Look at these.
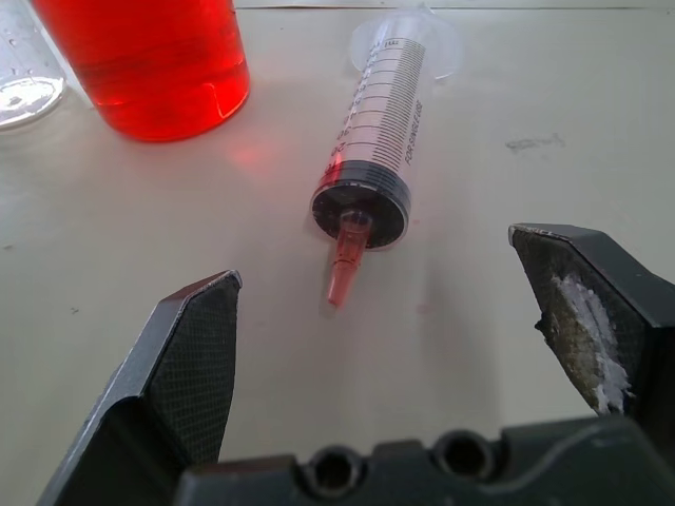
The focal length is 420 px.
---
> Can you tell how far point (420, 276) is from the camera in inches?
The camera is 5.6 in from point (420, 276).
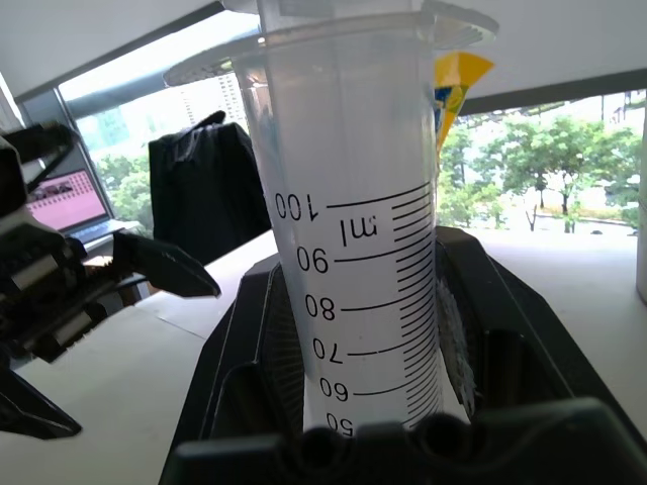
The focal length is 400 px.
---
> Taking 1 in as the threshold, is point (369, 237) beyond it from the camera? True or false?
True.
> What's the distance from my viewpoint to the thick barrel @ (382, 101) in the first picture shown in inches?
6.4 in from the camera.
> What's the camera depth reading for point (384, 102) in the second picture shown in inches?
Its depth is about 2.6 in.
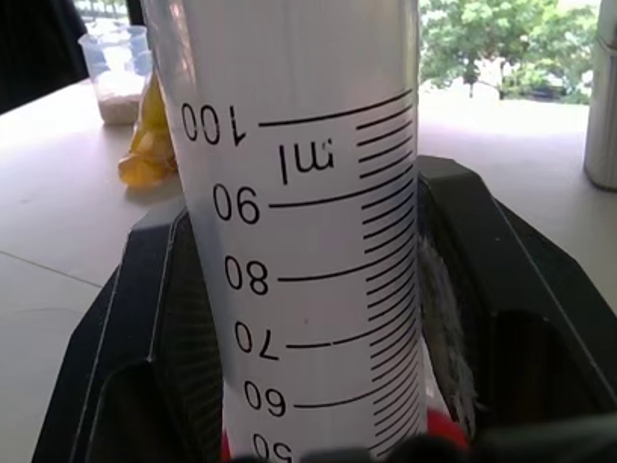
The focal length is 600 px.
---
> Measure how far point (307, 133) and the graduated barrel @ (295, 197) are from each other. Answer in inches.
Somewhere around 0.3 in.
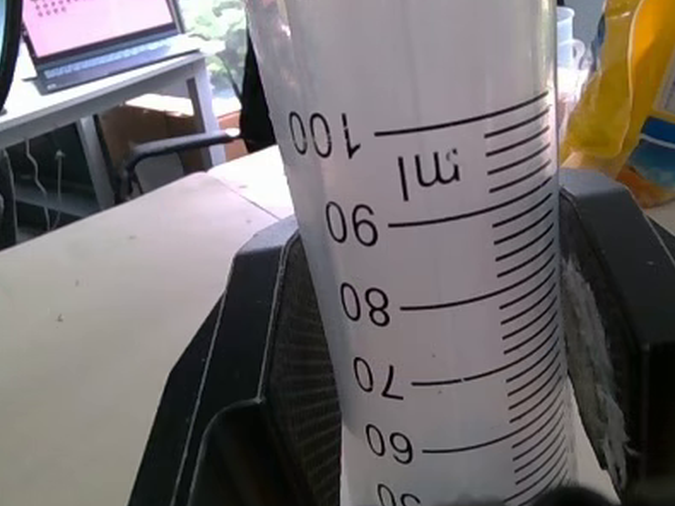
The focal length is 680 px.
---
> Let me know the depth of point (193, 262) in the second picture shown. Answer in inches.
Roughly 8.2 in from the viewpoint.
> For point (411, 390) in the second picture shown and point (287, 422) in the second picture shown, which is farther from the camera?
My answer is point (411, 390) in the second picture shown.
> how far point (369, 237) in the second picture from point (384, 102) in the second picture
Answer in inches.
Best guess: 0.9 in.
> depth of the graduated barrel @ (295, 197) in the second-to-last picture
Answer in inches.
It's about 2.9 in away.
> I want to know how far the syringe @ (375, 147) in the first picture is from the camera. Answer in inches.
Around 5.7 in.
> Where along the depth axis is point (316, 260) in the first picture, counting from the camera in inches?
5.9 in from the camera.
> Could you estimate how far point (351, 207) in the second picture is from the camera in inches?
About 2.7 in from the camera.
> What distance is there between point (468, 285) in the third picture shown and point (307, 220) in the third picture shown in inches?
0.8 in
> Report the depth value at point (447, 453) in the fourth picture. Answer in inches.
3.3 in from the camera.
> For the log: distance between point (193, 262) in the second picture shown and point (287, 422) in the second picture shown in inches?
roughly 6.1 in
